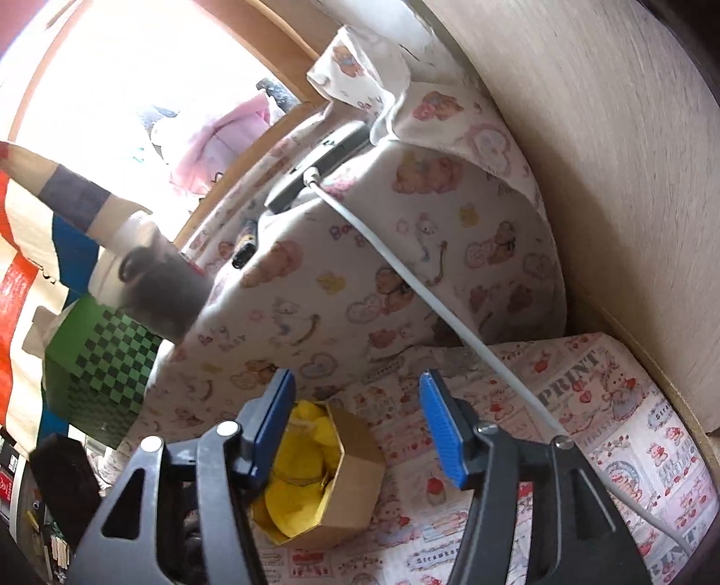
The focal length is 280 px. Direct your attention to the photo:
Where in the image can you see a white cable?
(405, 270)

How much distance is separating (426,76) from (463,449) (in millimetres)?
199

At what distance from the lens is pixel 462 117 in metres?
0.125

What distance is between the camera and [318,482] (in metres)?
0.187

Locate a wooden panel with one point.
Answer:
(608,180)

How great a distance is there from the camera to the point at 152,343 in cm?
28.3

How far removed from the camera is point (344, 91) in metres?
0.179

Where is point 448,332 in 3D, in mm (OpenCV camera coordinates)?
(80, 25, 235)

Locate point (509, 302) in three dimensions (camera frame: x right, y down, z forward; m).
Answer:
(0.143, -0.002, 0.235)

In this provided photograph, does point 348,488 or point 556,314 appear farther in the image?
point 556,314

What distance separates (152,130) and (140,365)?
31.2 centimetres

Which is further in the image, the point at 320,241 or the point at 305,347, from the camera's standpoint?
the point at 305,347

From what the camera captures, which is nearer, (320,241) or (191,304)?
(320,241)

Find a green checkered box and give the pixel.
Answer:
[104,360]

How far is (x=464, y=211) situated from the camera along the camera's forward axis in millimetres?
171

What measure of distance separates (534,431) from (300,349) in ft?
0.607

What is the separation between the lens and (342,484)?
141 mm

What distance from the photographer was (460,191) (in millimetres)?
161

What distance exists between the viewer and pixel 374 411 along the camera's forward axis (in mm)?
220

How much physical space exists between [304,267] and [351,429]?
117mm
